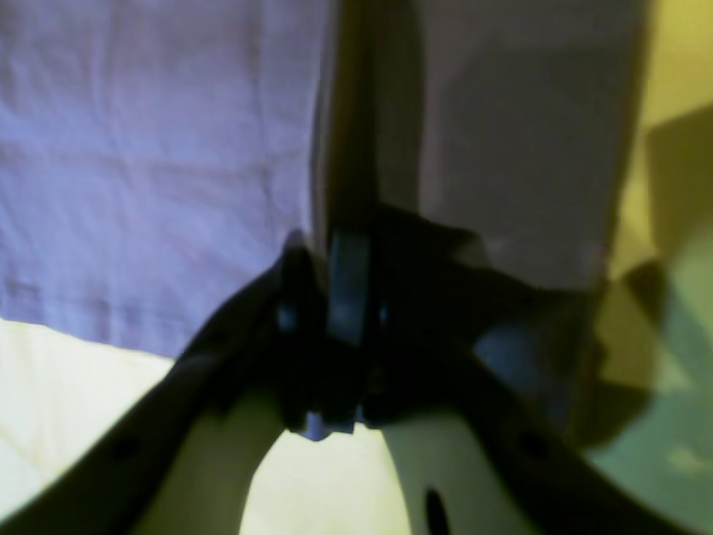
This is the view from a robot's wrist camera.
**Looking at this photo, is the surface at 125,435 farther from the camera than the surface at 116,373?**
No.

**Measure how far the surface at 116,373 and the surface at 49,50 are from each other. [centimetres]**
Around 16.0 centimeters.

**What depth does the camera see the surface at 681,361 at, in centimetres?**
Around 12.3 centimeters.

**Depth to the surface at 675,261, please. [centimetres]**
Around 12.0 centimeters.

